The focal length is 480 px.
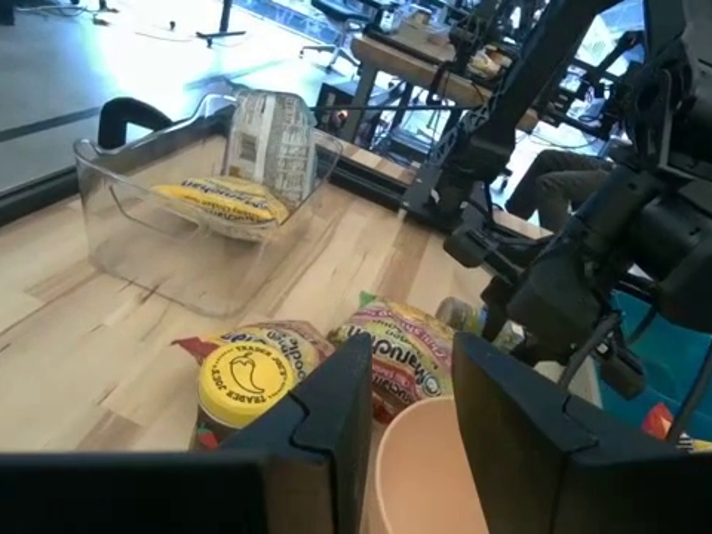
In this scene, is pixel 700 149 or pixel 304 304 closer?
pixel 700 149

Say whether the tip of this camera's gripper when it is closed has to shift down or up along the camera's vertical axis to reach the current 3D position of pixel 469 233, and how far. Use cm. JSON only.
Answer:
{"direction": "up", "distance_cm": 4.6}

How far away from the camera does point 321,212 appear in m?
0.644

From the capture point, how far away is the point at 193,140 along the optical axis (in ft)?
1.731

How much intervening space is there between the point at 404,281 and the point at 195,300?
0.806 feet

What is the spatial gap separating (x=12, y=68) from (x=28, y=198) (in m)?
2.848

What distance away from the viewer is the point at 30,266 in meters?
0.409

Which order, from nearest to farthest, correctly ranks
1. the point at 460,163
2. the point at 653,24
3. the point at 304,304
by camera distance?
the point at 653,24 → the point at 304,304 → the point at 460,163

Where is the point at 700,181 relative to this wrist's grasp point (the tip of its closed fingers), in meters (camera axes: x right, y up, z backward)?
(0.197, 0.072, -0.175)

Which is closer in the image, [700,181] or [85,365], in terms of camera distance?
[700,181]

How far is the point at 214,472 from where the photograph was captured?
35 mm

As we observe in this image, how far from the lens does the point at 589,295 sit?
31.6 centimetres

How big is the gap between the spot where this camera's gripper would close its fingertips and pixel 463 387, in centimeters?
1.6

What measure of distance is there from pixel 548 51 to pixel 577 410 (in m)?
0.547

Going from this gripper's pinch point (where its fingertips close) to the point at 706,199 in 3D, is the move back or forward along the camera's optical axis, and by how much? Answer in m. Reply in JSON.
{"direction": "forward", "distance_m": 0.167}

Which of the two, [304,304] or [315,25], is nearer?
[304,304]

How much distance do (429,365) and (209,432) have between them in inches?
7.16

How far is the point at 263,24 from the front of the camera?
15.505ft

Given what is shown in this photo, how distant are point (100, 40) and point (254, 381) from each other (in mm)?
3956

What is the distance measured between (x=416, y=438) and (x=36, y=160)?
2.255 metres

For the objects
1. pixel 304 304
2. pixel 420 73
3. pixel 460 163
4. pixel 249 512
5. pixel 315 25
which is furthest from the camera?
pixel 315 25

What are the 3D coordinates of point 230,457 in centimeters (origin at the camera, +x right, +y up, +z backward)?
(-0.9, -1.4, -3.5)

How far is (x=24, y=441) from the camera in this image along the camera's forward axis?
0.963 feet

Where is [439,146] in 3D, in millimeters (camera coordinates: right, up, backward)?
(124, 179, -709)

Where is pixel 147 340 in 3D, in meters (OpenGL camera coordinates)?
(-0.164, -0.058, -0.383)

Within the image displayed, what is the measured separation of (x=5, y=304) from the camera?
1.211ft

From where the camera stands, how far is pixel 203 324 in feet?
1.366
